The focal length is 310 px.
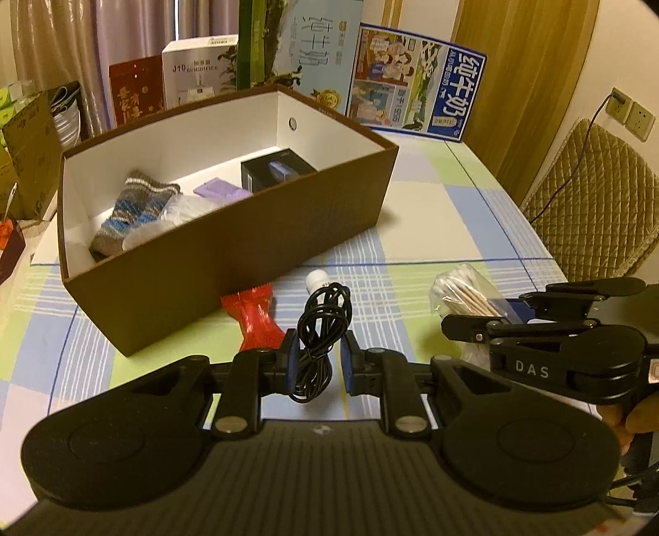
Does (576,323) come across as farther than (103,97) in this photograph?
No

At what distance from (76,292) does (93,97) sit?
1.51 meters

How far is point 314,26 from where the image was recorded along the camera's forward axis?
39.6 cm

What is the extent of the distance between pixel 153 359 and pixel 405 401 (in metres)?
0.26

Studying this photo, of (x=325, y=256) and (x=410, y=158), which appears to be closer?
(x=325, y=256)

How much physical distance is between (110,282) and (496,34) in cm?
86.7

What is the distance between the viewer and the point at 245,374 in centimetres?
8.3

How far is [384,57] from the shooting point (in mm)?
485

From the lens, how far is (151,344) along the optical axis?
0.26 metres

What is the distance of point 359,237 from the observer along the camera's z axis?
384 millimetres

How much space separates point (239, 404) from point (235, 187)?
14.04 inches

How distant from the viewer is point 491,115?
0.68m

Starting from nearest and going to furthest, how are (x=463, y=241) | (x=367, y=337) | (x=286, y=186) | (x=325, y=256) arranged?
(x=286, y=186)
(x=367, y=337)
(x=325, y=256)
(x=463, y=241)

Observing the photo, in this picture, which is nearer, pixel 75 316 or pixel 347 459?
pixel 347 459

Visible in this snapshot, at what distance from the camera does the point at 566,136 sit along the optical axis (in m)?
0.64

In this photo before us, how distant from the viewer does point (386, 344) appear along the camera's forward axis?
289mm

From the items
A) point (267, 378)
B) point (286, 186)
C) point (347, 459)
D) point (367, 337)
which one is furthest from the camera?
point (367, 337)

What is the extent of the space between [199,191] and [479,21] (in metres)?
0.72

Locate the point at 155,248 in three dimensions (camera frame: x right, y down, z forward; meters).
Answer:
(-0.117, -0.009, 0.194)

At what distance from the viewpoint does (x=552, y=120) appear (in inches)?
27.45

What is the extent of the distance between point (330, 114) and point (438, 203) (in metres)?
0.22

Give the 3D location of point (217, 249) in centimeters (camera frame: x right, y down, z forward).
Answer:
(-8.4, -1.0, 23.9)

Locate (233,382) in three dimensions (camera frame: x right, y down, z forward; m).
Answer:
(-0.025, 0.034, 0.079)
